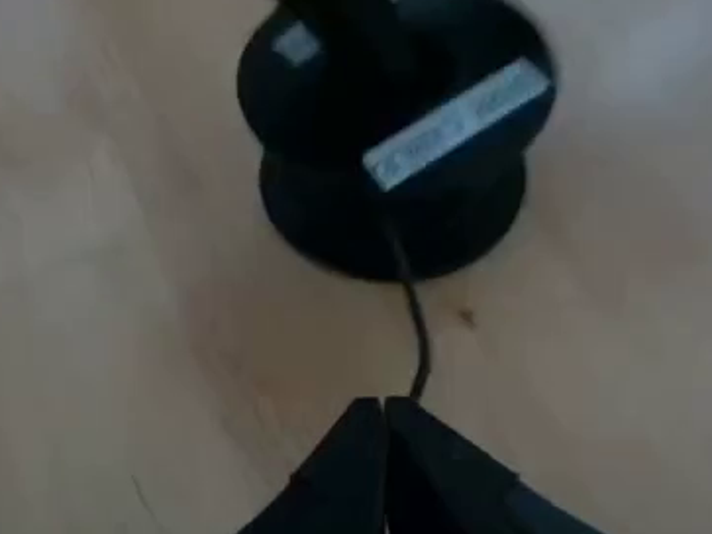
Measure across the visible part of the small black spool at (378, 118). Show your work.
True size ~ 6.2 cm
Edge pixels: (248, 118), (546, 118)
Size in pixels = 546 - 248 = 298 px
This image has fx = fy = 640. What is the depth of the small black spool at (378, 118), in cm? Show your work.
Distance from the camera = focal length * true size / size in pixels = 640 * 6.2 / 298 = 13.3 cm
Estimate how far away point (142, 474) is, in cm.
13.3
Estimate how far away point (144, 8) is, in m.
0.205
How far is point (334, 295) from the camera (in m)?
0.150
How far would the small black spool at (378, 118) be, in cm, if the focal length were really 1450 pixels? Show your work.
Distance from the camera = focal length * true size / size in pixels = 1450 * 6.2 / 298 = 30.2 cm
